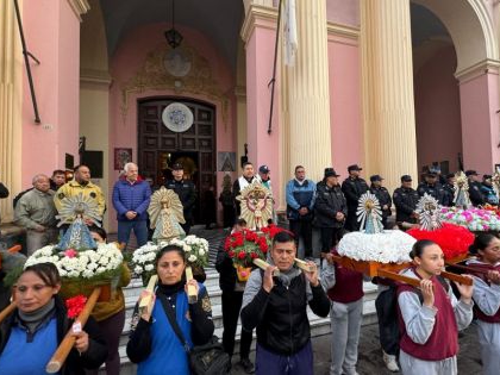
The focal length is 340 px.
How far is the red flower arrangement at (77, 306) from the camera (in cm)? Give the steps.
Endpoints: (75, 295), (75, 318)
True span ≈ 15.9 cm
Span in pixels = 318 - 295 = 23 px
Depth = focal length × true span / span in pixels = 340 × 15.9 / 23 = 235.0 cm
